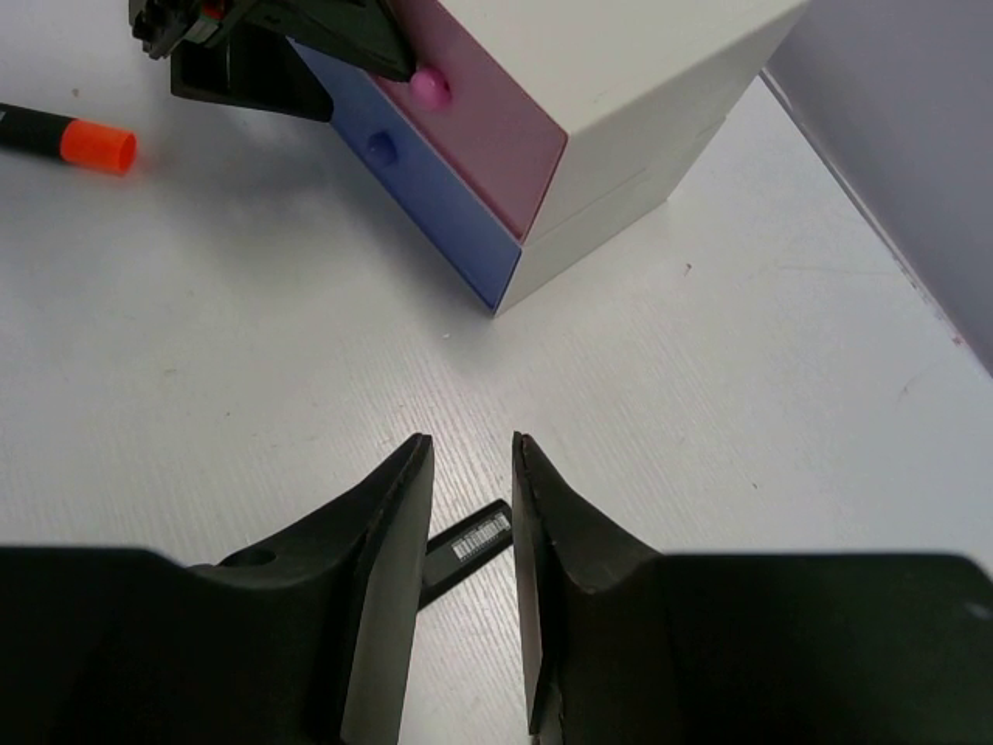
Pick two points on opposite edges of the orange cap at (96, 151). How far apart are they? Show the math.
Real size ≈ 2.5 cm
Edges: (92, 168), (103, 126)
Apparent size = √((103 - 92)² + (168 - 126)²) = 43 px
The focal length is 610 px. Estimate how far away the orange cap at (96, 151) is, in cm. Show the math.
Depth = focal length · real size / apparent size = 610 · 2.5 / 43 = 35.5 cm
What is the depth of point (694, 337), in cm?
40.0
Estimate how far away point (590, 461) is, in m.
0.355
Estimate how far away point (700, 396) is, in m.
0.385
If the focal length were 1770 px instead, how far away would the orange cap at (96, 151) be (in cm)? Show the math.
Depth = focal length · real size / apparent size = 1770 · 2.5 / 43 = 102.9 cm
